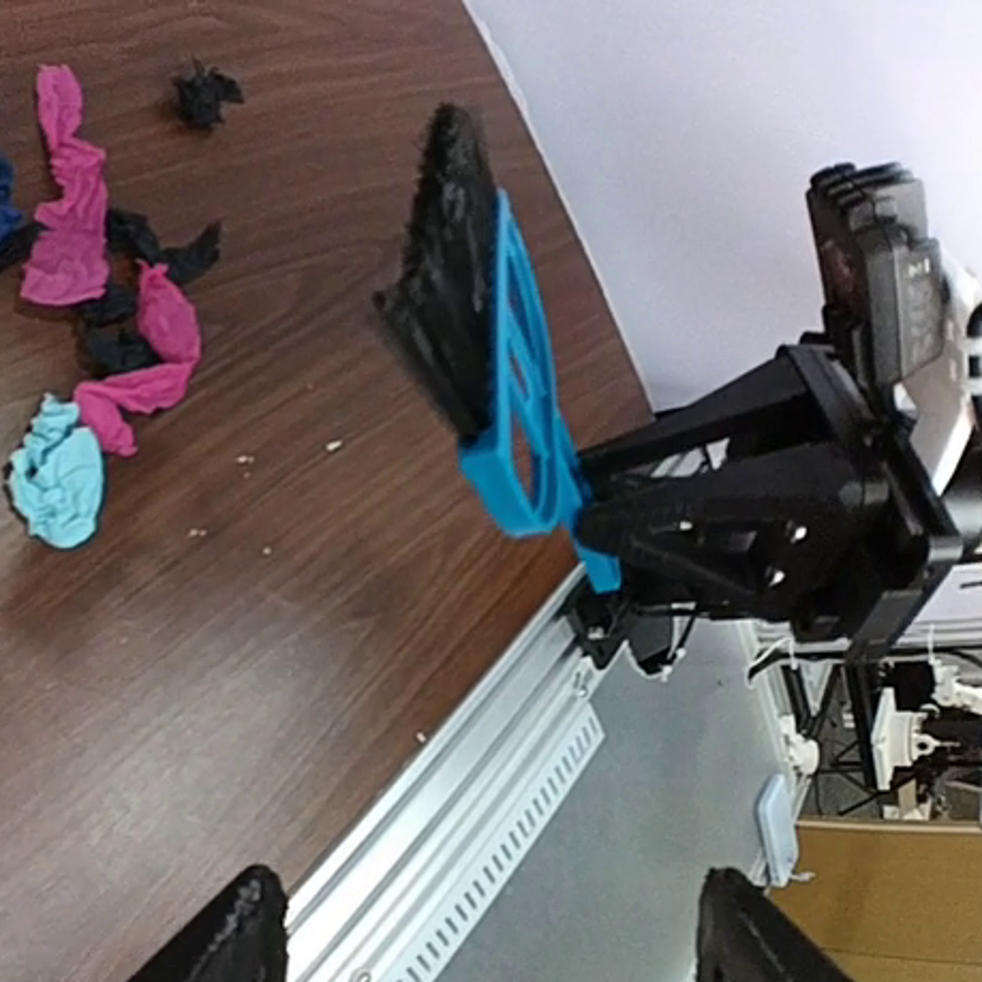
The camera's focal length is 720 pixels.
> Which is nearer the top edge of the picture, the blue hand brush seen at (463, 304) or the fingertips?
The blue hand brush seen at (463, 304)
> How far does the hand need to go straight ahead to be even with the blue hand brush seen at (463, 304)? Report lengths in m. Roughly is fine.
Roughly 0.08m
